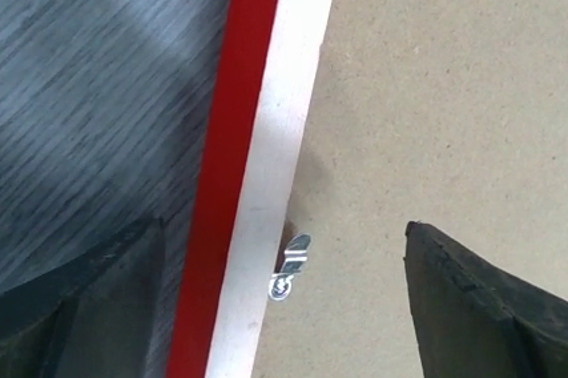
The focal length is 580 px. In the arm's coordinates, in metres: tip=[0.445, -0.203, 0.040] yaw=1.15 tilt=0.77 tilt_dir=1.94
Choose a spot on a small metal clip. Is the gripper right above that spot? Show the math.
Small metal clip: at (291, 270)
Going straight down, the gripper lands at: (281, 228)
Offset right in the image: about 0.009 m
Offset up in the image: about -0.020 m
Image right, in the arm's axes = (cos(yaw), sin(yaw)) = (cos(1.15), sin(1.15)) = (0.408, 0.913)
Image up, in the arm's axes = (-sin(yaw), cos(yaw)) = (-0.913, 0.408)
Move = offset right * image right + offset up * image up = 0.009 * (0.408, 0.913) + (-0.020) * (-0.913, 0.408) = (0.022, 0.000) m
Target = tip + move = (0.445, -0.203) + (0.022, 0.000) = (0.467, -0.203) m
Distance to move = sqrt(0.022^2 + 0.000^2) = 0.022 m
Lined up (within 0.02 m)? 0.022 >= 0.02, so no
